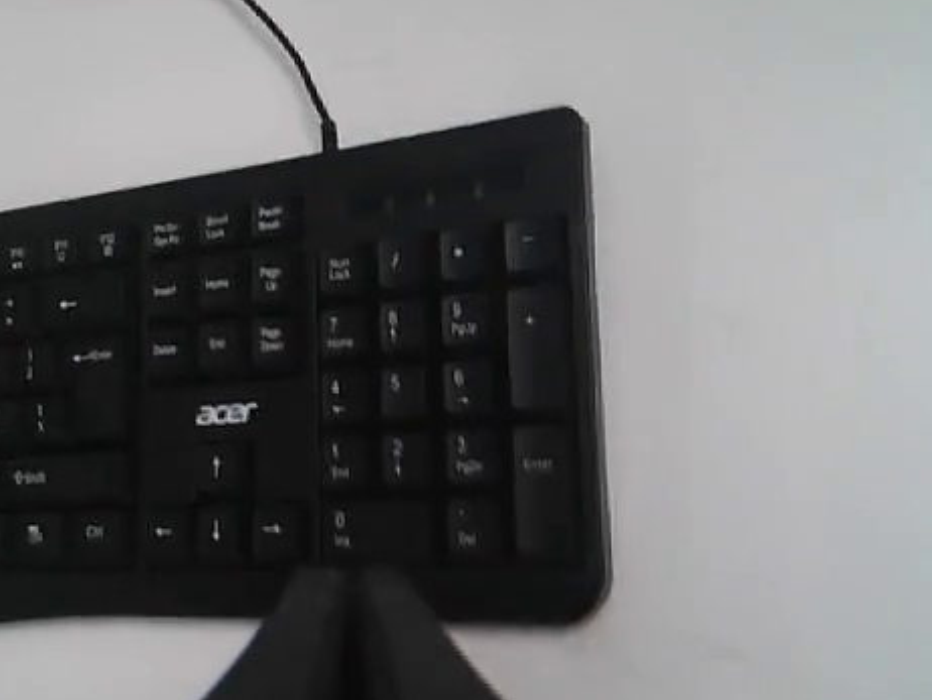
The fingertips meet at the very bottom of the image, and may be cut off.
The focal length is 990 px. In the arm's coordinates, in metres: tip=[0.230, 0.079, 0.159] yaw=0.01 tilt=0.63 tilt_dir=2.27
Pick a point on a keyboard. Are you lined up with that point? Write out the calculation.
Keyboard: pixel (140, 402)
Going straight down, the gripper lands at: (581, 611)
Error right in the picture ~ -0.142 m
Error up in the picture ~ 0.060 m
Picture right, in the arm's axes = (cos(yaw), sin(yaw)) = (cos(0.01), sin(0.01)) = (1.000, 0.010)
Picture up, in the arm's axes = (-sin(yaw), cos(yaw)) = (-0.010, 1.000)
Move = error right * picture right + error up * picture up = -0.142 * (1.000, 0.010) + 0.060 * (-0.010, 1.000) = (-0.143, 0.059) m
Target = tip + move = (0.230, 0.079) + (-0.143, 0.059) = (0.087, 0.138) m
Distance to move = sqrt((-0.143)**2 + 0.059**2) = 0.155 m
Lined up (within 0.02 m)? 0.155 >= 0.02, so no
